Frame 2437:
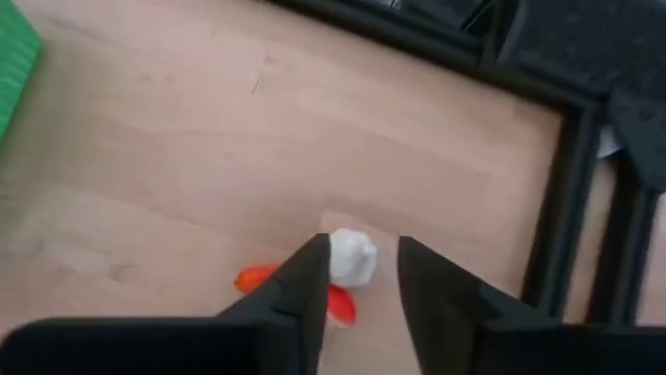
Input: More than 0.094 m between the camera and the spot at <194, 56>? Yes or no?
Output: yes
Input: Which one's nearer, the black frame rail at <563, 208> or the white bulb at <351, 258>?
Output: the white bulb
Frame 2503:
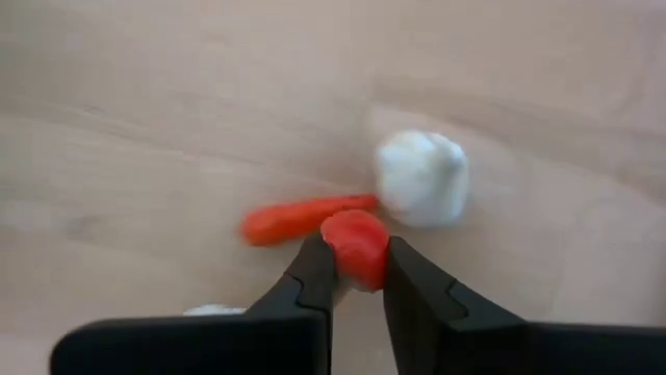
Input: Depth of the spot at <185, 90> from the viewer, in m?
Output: about 0.139 m
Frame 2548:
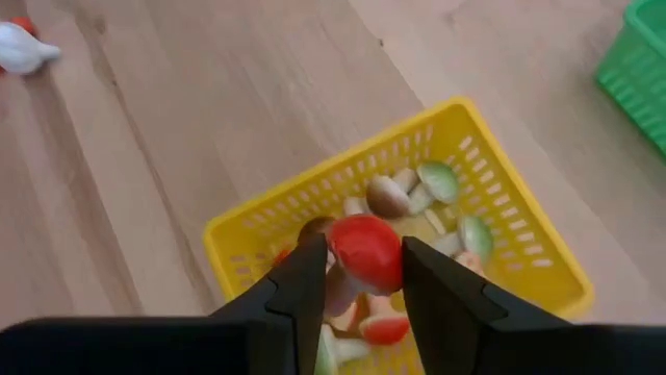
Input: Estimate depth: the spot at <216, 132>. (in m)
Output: about 0.247 m
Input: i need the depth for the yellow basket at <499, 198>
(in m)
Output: about 0.173 m
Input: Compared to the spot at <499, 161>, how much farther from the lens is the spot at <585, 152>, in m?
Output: about 0.049 m
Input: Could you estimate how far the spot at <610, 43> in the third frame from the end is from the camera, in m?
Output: about 0.244 m
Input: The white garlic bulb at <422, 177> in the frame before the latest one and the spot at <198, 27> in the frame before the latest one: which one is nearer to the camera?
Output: the white garlic bulb at <422, 177> in the frame before the latest one
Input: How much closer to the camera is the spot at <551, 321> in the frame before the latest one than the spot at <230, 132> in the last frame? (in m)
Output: 0.104 m
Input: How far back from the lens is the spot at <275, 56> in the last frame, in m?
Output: about 0.253 m
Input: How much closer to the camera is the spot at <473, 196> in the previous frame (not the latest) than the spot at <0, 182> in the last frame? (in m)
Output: 0.126 m
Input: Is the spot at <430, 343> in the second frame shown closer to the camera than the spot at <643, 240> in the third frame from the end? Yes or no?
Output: yes
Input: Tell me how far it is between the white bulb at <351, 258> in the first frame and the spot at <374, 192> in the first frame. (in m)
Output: about 0.053 m
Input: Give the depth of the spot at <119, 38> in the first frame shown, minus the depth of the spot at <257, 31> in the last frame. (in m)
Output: -0.040 m
